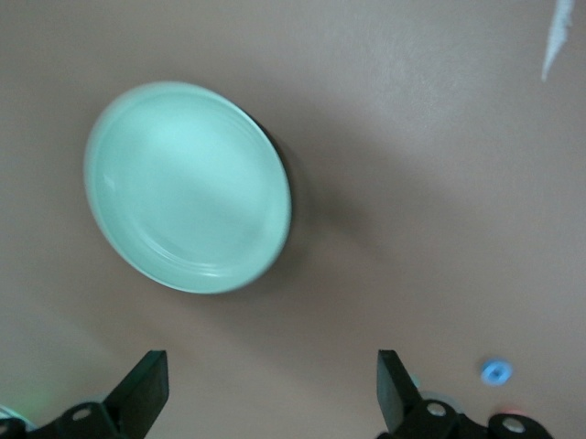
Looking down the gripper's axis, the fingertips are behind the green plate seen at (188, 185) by 19.0 centimetres.
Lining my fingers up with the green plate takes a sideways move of 9.5 centimetres left.
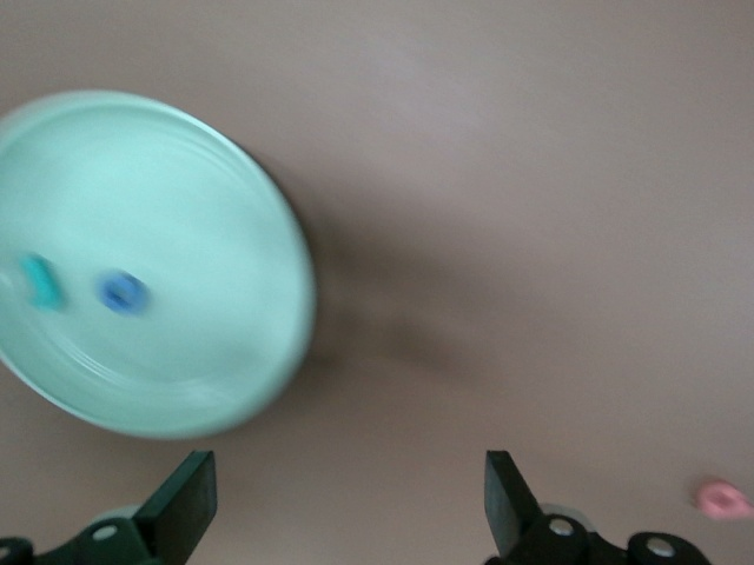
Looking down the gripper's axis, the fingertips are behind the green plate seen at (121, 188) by 10.8 centimetres.
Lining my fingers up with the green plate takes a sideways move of 14.0 centimetres left.
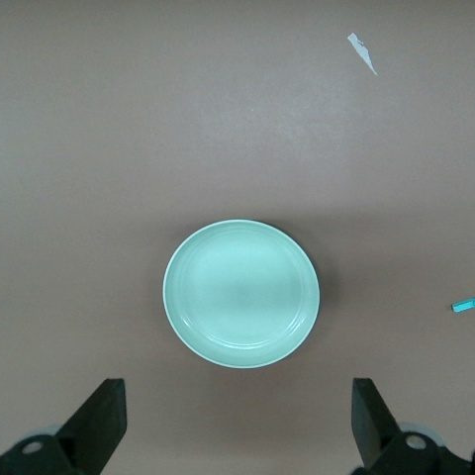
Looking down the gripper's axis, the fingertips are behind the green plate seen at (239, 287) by 34.0 centimetres.
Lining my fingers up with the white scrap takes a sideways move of 11.9 centimetres right.
